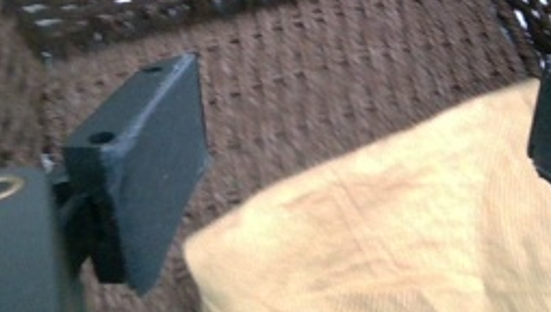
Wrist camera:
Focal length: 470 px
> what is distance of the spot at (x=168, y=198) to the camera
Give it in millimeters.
Approx. 99 mm.
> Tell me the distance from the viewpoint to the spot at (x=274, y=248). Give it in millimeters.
Approx. 186 mm.
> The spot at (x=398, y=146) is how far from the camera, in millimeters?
Approx. 200 mm.
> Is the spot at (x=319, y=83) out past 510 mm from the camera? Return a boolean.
False
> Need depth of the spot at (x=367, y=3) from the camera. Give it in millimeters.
Approx. 254 mm.
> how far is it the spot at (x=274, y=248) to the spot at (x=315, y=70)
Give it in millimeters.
Approx. 99 mm.
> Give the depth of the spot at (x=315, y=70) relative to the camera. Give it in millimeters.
Approx. 240 mm.
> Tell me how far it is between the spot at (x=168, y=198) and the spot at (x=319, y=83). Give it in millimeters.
Approx. 153 mm.
